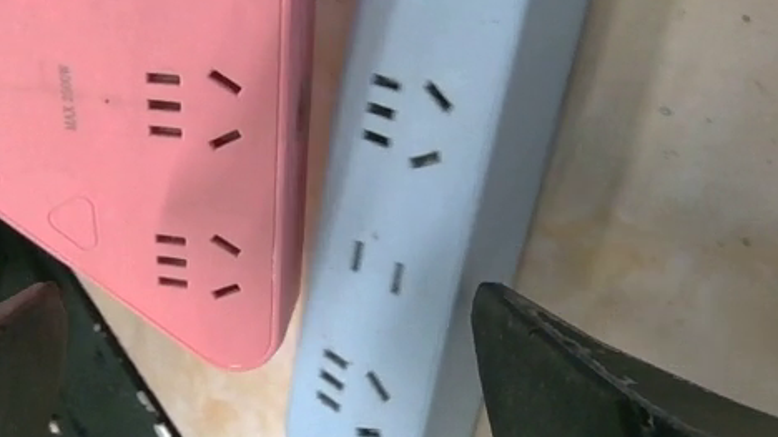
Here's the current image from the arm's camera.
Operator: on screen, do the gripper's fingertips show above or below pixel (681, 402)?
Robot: above
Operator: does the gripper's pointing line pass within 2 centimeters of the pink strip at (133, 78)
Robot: no
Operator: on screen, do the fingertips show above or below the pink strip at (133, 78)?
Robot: below
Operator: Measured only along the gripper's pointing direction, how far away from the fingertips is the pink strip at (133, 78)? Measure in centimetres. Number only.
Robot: 4.1
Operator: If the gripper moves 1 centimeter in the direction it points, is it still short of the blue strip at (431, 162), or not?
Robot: yes
